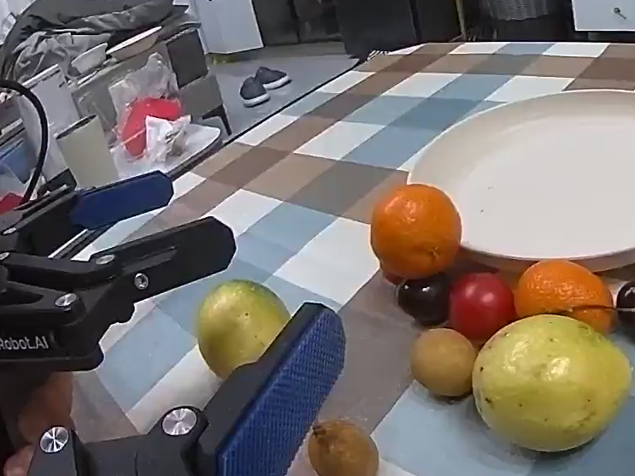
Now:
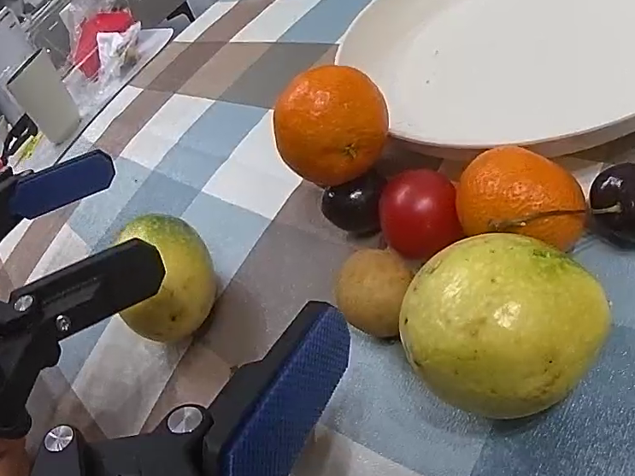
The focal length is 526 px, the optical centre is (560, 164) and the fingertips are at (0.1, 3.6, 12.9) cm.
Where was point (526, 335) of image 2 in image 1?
[574, 378]
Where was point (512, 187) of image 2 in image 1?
[561, 285]
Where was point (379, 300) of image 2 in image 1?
[449, 363]
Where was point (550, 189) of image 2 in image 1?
[590, 289]
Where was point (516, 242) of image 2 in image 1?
[566, 319]
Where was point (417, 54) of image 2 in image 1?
[472, 187]
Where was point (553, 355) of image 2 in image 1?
[592, 396]
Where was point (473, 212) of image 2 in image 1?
[530, 304]
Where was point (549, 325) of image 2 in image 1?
[591, 373]
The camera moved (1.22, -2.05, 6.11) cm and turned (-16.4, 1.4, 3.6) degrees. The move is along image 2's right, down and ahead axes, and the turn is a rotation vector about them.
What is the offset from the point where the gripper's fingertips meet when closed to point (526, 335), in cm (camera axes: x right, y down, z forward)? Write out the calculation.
Same point in image 1: (574, 378)
Lens distortion: too large to triangulate
Depth ≈ 13.0 cm
Right of the camera ≈ -0.9 cm
Down from the camera ≈ 4.4 cm
From the fingertips = (right, down, depth) − fingertips = (-0.9, 4.4, 13.0) − (0.1, 3.6, 12.9) = (-1.0, 0.8, 0.1) cm
If I closed now, would that point be between the fingertips? yes
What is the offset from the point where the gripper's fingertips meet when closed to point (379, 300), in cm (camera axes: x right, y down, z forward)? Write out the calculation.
Same point in image 1: (449, 363)
Lens distortion: too large to triangulate
Depth ≈ 17.1 cm
Right of the camera ≈ -6.3 cm
Down from the camera ≈ 4.7 cm
From the fingertips = (right, down, depth) − fingertips = (-6.3, 4.7, 17.1) − (0.1, 3.6, 12.9) = (-6.4, 1.1, 4.2) cm
If I closed now, would that point be between the fingertips? no
